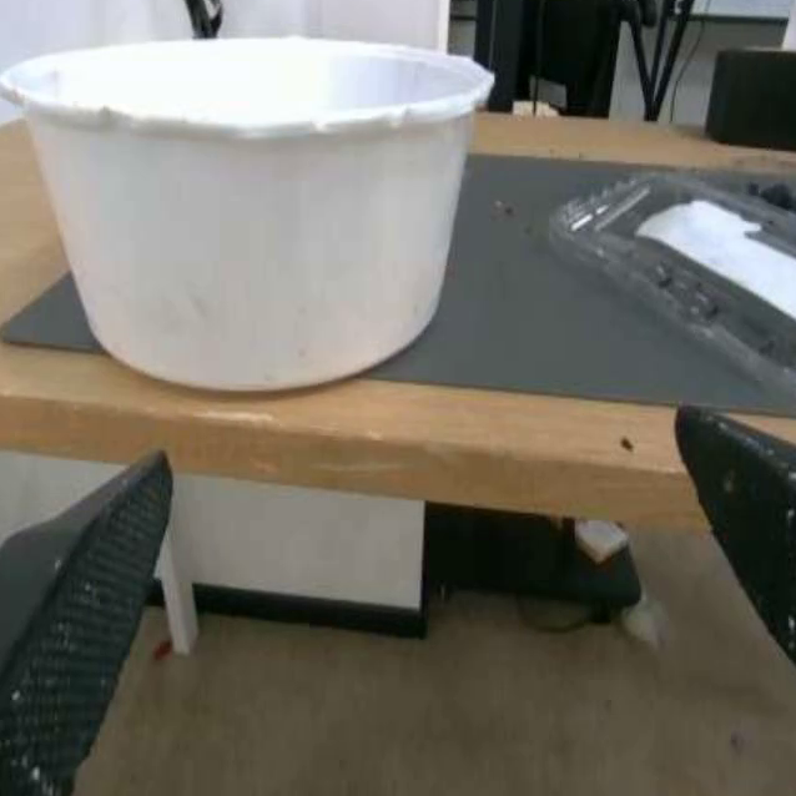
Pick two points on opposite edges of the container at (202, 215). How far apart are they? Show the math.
Real size ~ 16.7 cm
Opposite edges: (58, 219), (455, 210)
Apparent size = sqrt((455 - 58)**2 + (219 - 210)**2) = 397 px
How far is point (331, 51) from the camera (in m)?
0.384
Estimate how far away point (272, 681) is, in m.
1.095
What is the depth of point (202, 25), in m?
0.664
